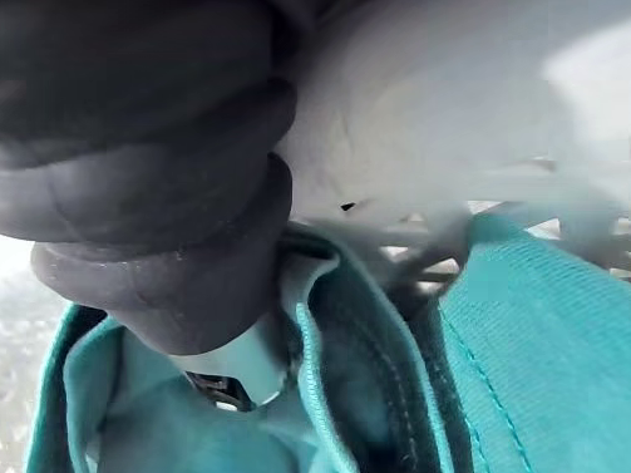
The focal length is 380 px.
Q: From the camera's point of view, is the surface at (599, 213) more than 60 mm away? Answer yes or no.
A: yes
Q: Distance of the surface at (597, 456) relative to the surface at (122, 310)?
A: 94 mm
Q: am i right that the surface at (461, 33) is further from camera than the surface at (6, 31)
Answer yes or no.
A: yes
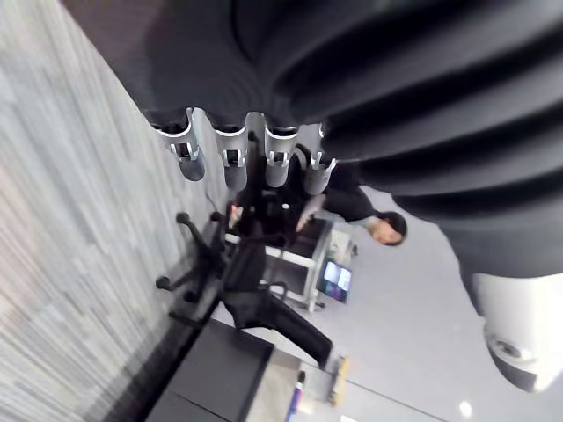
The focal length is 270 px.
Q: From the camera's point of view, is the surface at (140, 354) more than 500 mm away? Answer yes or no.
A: yes
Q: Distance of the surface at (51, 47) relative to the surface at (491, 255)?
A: 903 mm
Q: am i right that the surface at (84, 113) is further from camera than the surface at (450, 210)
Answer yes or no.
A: yes
